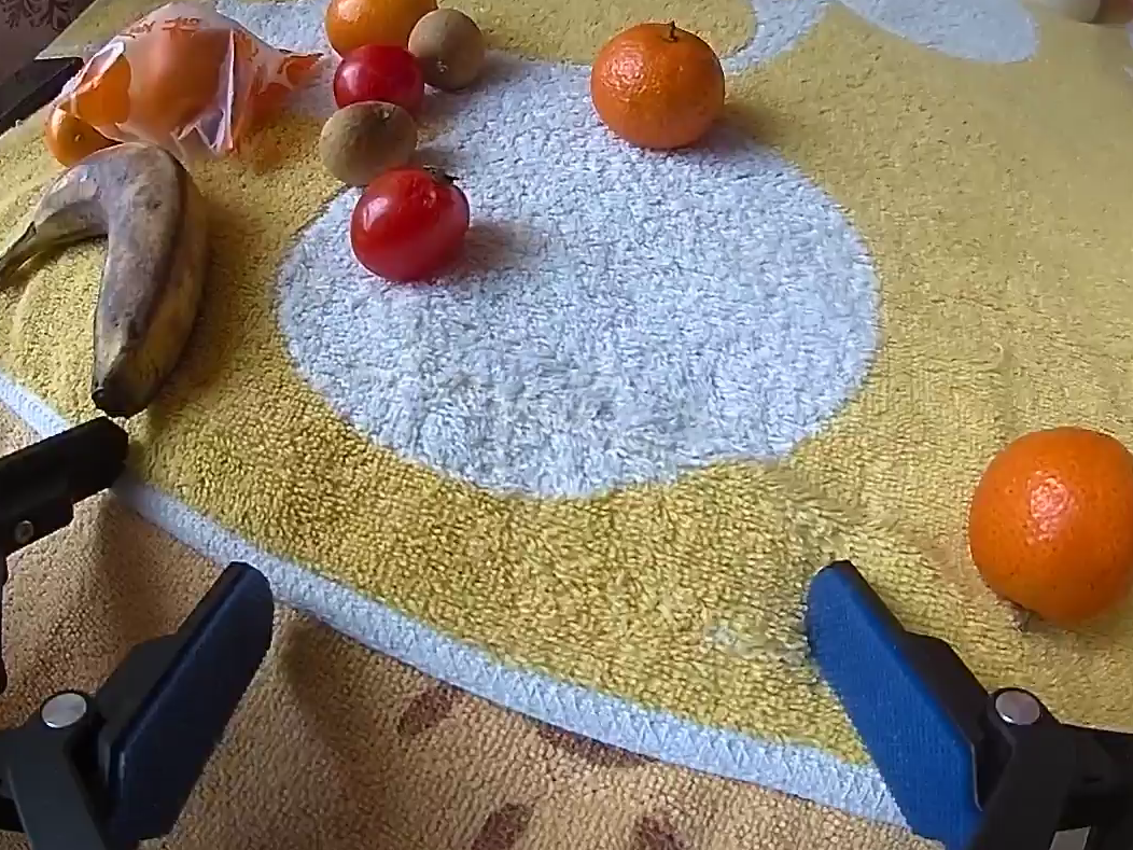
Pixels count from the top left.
**If this photo were rotated 180 degrees, would the banana end up left of centre?**
No.

**From the viewpoint of someone standing in front of the camera but facing away from the lens, on which side, right or left, does the tangerine at pixel (1063, 512) sit relative to the banana?**
Right.

**If the red tomato at pixel (410, 214) shifted slightly left in the frame, would the horizontal distance between the red tomato at pixel (410, 214) and the tangerine at pixel (1063, 512) shrink?**
No.

**If someone viewed this photo upside down, would the tangerine at pixel (1063, 512) look higher than the banana to them?**
Yes.

**With only the camera's flash as light, would the tangerine at pixel (1063, 512) receive less flash light than the red tomato at pixel (410, 214)?**
No.

